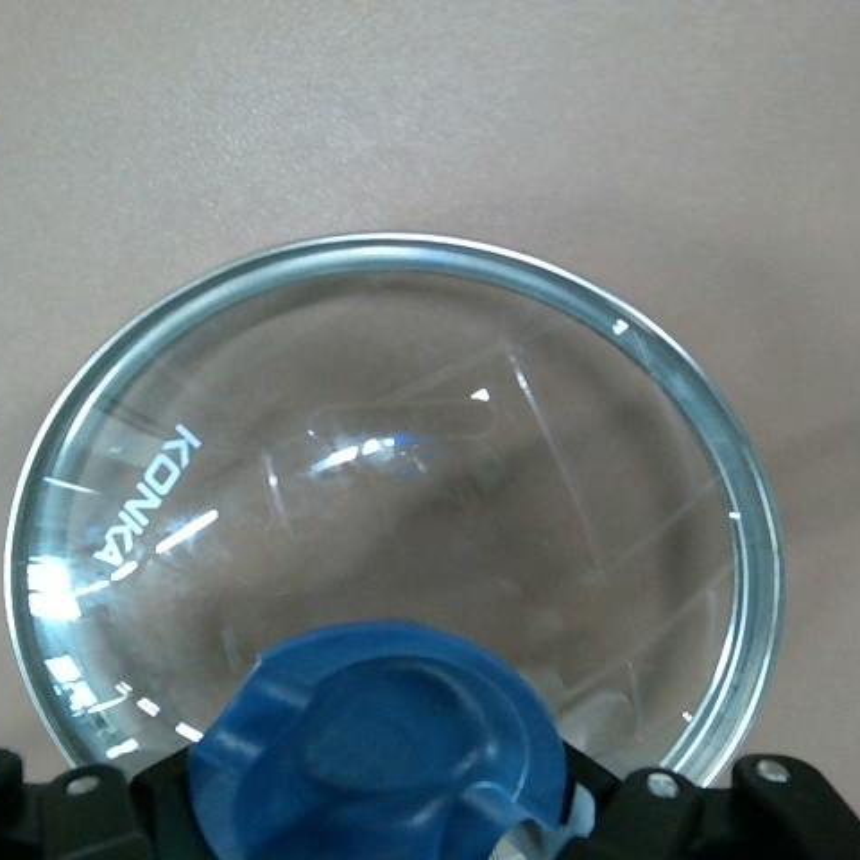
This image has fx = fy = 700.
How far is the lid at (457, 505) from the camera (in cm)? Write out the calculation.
Real span ≈ 18.4 cm
Endpoints: (17, 499), (773, 511)
Span in the image = sqrt((773 - 17)^2 + (511 - 499)^2) = 756 px
Depth = focal length * real span / span in the image = 700 * 18.4 / 756 = 17.0 cm
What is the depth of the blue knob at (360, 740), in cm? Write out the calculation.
Real span ≈ 5.8 cm
Endpoints: (201, 740), (559, 740)
Span in the image = 559 - 201 = 358 px
Depth = focal length * real span / span in the image = 700 * 5.8 / 358 = 11.3 cm
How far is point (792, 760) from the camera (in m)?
0.106
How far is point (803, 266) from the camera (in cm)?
18.4
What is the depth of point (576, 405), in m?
0.180
